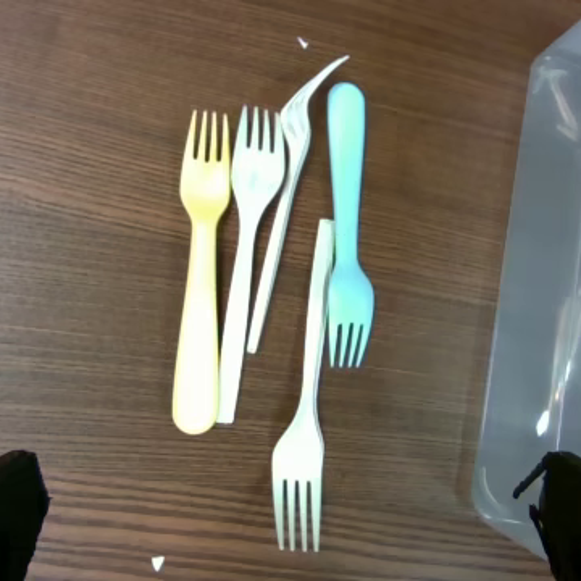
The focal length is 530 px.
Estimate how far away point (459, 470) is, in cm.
29.1
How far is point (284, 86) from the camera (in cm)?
29.1
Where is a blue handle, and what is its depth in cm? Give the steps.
Position in the image: (346, 112)
Edges: (346, 83), (346, 259)
Apparent span = 259 − 83 = 176 px
Physical span ≈ 10.0 cm
Depth = focal length × physical span / apparent span = 530 × 10.0 / 176 = 30.1 cm
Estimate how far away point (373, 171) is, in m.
0.299
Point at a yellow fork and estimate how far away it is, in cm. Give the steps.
Position in the image: (205, 167)
Edges: (196, 433), (208, 124)
Apparent span = √((208 − 196)² + (433 − 124)²) = 309 px
Physical span ≈ 15.9 cm
Depth = focal length × physical span / apparent span = 530 × 15.9 / 309 = 27.3 cm
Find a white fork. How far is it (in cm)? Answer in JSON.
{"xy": [299, 452], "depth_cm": 26.3}
